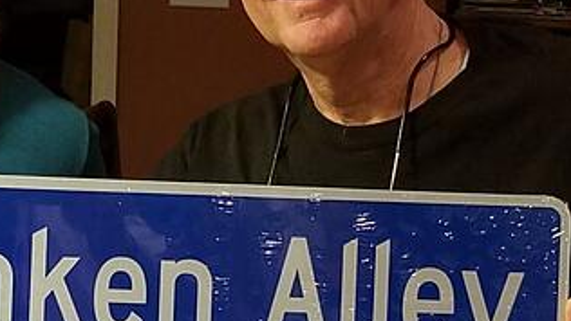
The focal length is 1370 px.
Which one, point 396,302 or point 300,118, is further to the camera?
point 300,118

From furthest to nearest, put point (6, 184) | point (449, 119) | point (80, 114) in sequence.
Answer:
1. point (80, 114)
2. point (449, 119)
3. point (6, 184)

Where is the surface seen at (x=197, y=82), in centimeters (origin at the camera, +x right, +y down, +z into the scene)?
(-22, -20, 351)

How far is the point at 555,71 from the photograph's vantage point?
139 centimetres

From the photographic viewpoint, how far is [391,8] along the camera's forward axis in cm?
134

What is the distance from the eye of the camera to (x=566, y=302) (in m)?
1.06

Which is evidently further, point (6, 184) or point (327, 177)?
point (327, 177)

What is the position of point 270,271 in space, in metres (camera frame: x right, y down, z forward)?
(-0.01, 0.08, 1.05)

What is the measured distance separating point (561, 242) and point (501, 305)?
7 cm

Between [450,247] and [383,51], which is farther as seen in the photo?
[383,51]

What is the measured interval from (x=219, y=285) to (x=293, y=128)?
404mm

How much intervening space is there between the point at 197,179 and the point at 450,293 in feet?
1.36

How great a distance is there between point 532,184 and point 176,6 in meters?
2.24

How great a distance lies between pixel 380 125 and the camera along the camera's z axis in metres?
1.37

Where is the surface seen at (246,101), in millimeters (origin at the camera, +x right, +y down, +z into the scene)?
(-42, -63, 1479)

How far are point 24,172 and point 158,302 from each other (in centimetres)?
52

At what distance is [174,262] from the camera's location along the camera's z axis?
1.04m

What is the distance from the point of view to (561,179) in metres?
1.33

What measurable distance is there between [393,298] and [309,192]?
0.34 ft

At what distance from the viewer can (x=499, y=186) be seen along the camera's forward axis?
135 centimetres

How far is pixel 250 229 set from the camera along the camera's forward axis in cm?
105

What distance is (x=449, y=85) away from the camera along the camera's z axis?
138 centimetres

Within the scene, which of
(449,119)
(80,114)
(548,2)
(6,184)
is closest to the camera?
(6,184)
